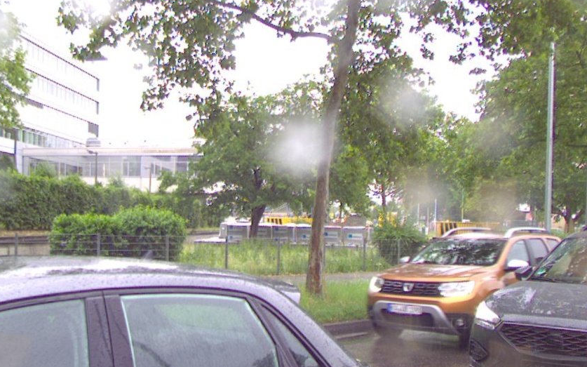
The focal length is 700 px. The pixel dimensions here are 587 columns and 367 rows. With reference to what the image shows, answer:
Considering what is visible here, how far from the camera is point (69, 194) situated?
26.3 m

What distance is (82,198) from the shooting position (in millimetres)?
27388

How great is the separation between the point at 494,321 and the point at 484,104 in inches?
807

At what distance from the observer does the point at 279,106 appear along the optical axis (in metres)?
36.6

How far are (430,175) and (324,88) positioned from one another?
38.8m

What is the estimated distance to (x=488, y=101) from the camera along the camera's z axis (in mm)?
26603

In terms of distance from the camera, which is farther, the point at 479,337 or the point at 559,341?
the point at 479,337

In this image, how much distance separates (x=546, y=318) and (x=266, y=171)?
2694 cm

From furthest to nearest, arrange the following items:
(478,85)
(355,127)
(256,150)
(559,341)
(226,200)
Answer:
(256,150)
(226,200)
(478,85)
(355,127)
(559,341)

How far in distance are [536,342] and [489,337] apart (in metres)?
0.36

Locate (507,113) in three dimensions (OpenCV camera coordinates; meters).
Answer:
(7.68, -2.43, 27.39)

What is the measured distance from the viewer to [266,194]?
33.4 m

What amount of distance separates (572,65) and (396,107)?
30.3ft

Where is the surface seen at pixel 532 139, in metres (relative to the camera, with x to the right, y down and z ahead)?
(8.28, -1.45, 26.39)

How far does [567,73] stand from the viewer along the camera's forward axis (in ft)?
82.9

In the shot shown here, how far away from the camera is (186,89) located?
14467 mm

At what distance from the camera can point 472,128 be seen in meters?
28.1

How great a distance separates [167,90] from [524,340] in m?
9.93

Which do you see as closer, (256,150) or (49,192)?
(49,192)

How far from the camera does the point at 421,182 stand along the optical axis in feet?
178

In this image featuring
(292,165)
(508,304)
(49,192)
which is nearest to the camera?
(508,304)

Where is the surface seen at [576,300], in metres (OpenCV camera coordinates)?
(2.23, 0.91, 5.95)

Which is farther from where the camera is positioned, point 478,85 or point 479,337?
point 478,85
